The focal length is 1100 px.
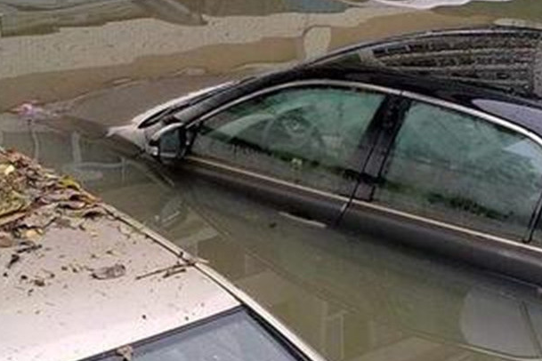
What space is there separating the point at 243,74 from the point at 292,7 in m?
2.97

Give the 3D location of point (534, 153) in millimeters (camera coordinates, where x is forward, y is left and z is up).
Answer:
(4115, -999, 102)

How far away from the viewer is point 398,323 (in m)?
4.31

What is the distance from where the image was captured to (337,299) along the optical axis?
4.51m

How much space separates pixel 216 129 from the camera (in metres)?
5.35

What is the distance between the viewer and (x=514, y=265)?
4162 mm

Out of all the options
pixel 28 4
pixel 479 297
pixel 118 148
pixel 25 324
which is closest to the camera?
pixel 25 324

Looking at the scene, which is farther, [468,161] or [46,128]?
[46,128]

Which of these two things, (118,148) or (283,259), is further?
(118,148)

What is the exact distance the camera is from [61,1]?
10.9 m

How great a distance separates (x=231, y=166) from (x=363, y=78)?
859mm

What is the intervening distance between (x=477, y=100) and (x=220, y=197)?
4.80ft

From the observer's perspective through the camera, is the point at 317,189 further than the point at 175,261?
Yes

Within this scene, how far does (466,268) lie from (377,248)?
0.42 meters

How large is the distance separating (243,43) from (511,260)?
6288 millimetres

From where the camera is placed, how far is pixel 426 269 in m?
4.43

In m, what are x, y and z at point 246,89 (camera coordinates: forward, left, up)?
(5.23, 0.12, 0.43)

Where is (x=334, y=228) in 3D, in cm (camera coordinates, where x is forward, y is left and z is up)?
(473, -27, -21)

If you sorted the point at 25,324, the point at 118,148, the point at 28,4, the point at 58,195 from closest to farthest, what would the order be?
the point at 25,324
the point at 58,195
the point at 118,148
the point at 28,4

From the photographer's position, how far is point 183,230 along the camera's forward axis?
512cm

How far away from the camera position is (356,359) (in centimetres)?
417

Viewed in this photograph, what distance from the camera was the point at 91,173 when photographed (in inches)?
232

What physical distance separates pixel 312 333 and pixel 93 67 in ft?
16.9
